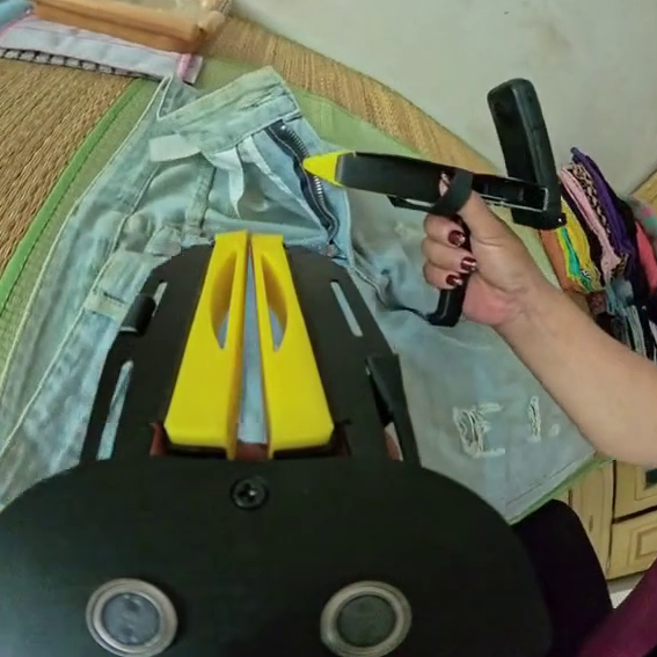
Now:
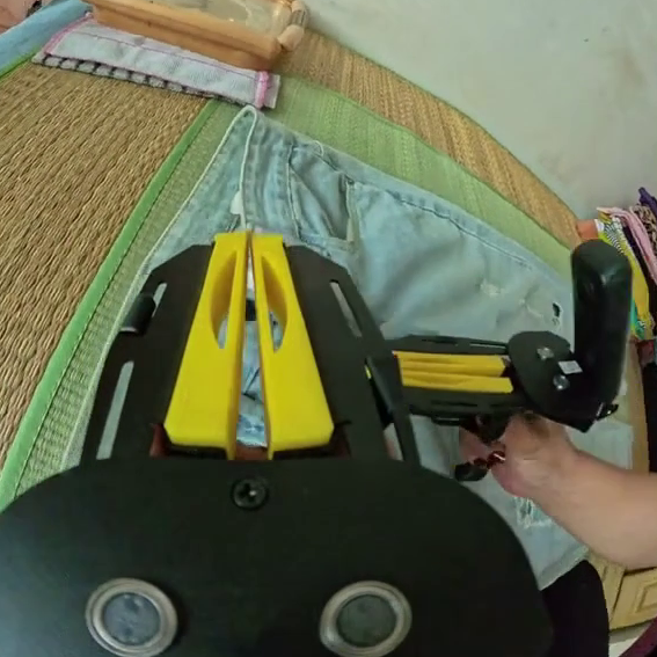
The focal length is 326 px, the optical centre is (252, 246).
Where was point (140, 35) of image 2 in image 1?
[75, 26]
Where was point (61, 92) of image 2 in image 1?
[6, 77]
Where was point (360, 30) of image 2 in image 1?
[284, 15]
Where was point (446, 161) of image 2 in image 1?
[365, 126]
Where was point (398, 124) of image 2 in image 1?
[316, 95]
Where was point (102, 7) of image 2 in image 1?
[42, 4]
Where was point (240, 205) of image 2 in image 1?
[160, 158]
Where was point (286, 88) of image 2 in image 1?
[208, 67]
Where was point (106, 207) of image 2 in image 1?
[43, 167]
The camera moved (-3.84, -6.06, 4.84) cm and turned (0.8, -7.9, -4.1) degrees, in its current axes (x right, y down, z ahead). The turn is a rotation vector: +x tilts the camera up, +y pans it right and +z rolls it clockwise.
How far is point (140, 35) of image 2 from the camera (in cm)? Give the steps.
Match in image 1: (75, 26)
Lens distortion: too large to triangulate
Depth ≈ 44.9 cm
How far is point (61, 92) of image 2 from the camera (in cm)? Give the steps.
Match in image 1: (6, 77)
Lens distortion: too large to triangulate
Depth ≈ 35.2 cm
